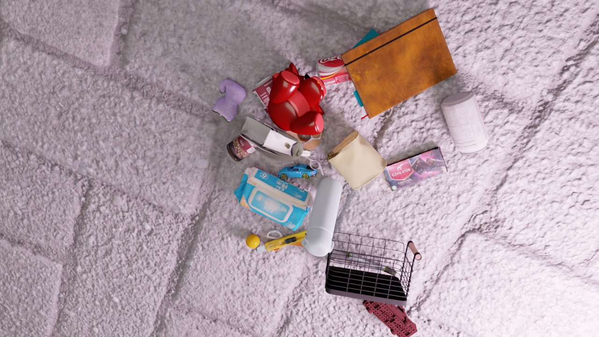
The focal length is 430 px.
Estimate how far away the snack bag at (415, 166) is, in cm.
110.9
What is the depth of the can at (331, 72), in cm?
102.0
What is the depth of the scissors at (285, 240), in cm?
123.8
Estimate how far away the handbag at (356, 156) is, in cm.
109.1
